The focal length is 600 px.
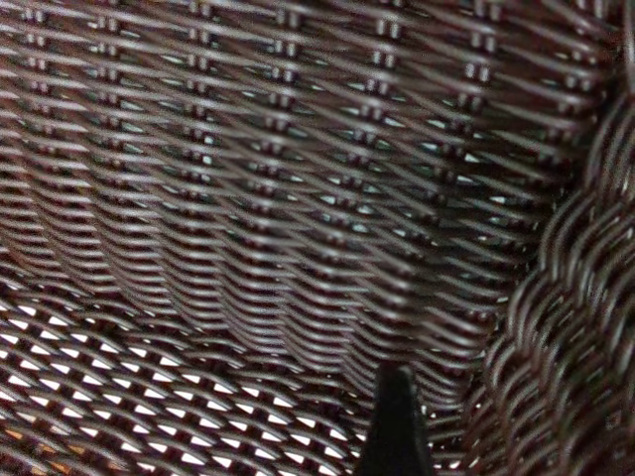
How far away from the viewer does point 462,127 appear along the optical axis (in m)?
0.16

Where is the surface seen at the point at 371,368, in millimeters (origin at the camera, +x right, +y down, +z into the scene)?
(21, 44, 211)

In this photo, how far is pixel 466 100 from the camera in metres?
0.15

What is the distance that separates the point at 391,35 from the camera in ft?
0.49

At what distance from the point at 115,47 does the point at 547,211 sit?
0.13 meters

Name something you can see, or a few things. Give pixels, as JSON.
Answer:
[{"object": "dark weave", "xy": [248, 198]}]

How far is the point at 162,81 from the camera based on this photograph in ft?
0.58

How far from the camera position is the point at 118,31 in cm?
17.4

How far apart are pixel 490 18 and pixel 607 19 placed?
0.98 inches

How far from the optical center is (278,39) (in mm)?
160

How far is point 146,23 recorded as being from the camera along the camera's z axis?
17.0 centimetres

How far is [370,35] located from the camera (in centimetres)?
15.1

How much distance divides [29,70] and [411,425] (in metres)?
0.16

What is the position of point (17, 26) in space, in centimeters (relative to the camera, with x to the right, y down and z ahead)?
(-8.9, -6.6, 18.4)

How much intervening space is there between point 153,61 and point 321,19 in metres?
0.05
